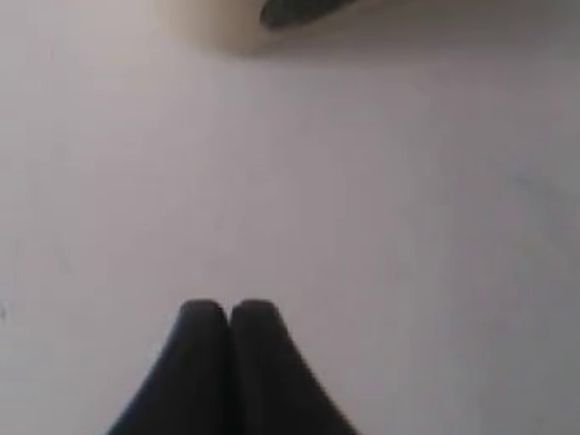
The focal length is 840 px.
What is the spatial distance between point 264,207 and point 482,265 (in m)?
0.106

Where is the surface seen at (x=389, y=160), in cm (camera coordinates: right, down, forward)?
(5.0, -2.9, 42.8)

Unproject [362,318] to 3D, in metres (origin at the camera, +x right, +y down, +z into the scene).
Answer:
(0.032, 0.046, 0.396)

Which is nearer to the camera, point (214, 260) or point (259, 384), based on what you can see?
point (259, 384)

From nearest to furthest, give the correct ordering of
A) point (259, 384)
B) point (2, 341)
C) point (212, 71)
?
point (259, 384) < point (2, 341) < point (212, 71)

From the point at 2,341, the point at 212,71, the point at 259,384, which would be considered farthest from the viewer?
the point at 212,71

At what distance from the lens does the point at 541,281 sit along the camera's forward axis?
0.417 m

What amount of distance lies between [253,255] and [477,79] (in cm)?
15.7

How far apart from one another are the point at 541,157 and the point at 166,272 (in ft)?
0.652

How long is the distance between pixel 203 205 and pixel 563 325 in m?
0.174

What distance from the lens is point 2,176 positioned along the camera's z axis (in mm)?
391

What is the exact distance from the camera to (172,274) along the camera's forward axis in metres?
0.389

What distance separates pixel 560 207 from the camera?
433 millimetres

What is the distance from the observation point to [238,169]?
413 mm

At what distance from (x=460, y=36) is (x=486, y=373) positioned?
179 millimetres

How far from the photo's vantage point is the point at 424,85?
44.7 cm

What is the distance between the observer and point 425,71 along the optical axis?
450 mm

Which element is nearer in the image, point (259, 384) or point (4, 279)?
point (259, 384)

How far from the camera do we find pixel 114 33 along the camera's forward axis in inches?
16.85

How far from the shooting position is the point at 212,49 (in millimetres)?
424

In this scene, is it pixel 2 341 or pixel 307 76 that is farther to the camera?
pixel 307 76

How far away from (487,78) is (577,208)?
0.264 ft

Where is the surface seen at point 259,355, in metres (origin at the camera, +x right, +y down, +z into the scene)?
(-0.004, 0.016, 0.100)
